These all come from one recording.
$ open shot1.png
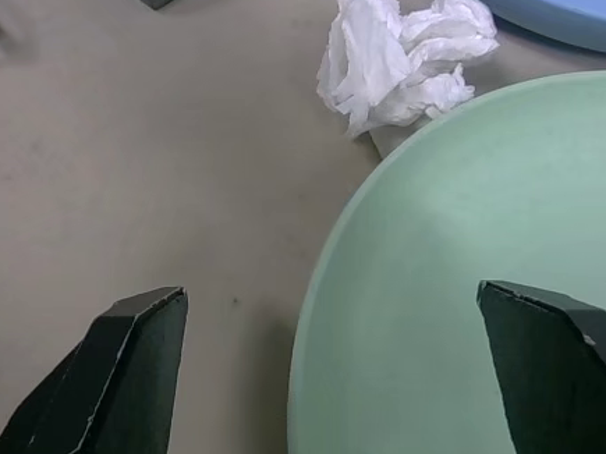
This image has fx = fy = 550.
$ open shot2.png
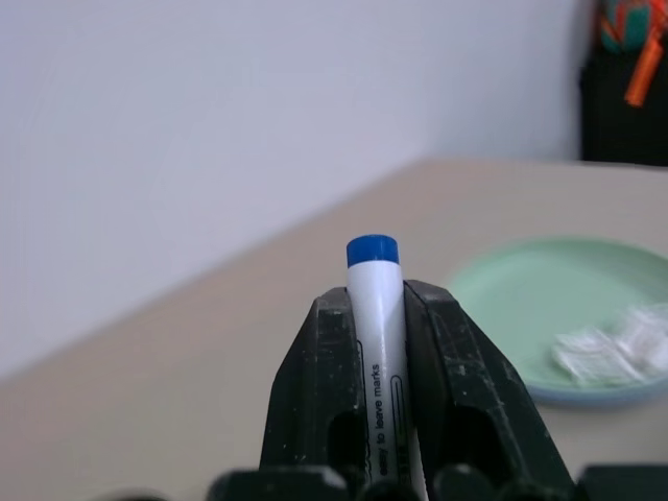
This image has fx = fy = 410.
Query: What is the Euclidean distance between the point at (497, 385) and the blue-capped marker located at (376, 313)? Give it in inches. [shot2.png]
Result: It's about 1.2 inches.
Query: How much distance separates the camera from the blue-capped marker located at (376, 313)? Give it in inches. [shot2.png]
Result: Close to 3.4 inches.
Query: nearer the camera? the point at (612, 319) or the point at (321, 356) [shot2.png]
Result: The point at (321, 356), by the look of it.
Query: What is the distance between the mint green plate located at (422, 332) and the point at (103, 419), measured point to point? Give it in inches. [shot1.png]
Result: Roughly 3.4 inches in a straight line.
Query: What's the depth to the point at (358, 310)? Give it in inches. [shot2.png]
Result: 3.5 inches from the camera.
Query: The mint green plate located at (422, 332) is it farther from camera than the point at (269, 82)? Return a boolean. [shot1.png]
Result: false
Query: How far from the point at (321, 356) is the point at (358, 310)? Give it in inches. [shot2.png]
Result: Around 0.9 inches, point to point.
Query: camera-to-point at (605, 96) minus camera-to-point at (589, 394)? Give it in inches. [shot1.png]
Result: Something like 3.1 inches.
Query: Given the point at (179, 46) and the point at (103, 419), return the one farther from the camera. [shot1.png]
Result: It's the point at (179, 46).
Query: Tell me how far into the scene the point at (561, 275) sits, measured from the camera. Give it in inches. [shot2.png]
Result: About 15.7 inches.
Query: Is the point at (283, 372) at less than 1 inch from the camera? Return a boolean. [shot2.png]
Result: false
